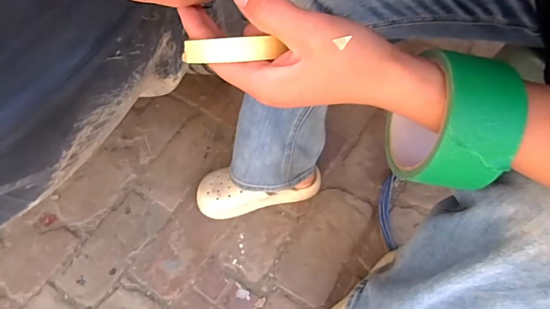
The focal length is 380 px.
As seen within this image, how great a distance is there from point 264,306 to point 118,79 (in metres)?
0.50

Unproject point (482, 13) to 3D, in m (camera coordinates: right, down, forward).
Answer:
(0.257, -0.175, 0.482)

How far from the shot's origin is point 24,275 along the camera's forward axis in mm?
733

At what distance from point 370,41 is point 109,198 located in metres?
0.73

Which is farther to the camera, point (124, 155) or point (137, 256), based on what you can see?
point (124, 155)

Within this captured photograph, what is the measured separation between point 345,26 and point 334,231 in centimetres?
61.7

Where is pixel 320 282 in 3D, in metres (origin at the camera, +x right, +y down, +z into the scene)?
(0.084, 0.238, 0.731)

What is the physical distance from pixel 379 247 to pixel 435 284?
0.36 meters

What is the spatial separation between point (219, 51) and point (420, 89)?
4.90 inches

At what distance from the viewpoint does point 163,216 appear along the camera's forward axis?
787mm

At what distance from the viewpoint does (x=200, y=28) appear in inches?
9.90

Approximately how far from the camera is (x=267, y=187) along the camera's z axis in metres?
0.70

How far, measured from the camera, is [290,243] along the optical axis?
2.515ft

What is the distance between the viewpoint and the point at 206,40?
242 mm

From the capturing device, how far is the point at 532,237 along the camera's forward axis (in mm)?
306

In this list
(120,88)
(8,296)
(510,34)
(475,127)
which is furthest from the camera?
(8,296)

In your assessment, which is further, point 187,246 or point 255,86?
point 187,246

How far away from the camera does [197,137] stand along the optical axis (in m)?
0.88

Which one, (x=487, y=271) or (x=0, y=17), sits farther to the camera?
(x=487, y=271)

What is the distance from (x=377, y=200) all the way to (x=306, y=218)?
15.1cm

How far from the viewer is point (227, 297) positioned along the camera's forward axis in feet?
2.36

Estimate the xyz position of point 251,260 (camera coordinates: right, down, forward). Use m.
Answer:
(-0.046, 0.204, 0.748)

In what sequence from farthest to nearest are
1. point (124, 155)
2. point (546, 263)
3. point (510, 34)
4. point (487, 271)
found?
point (124, 155), point (510, 34), point (487, 271), point (546, 263)
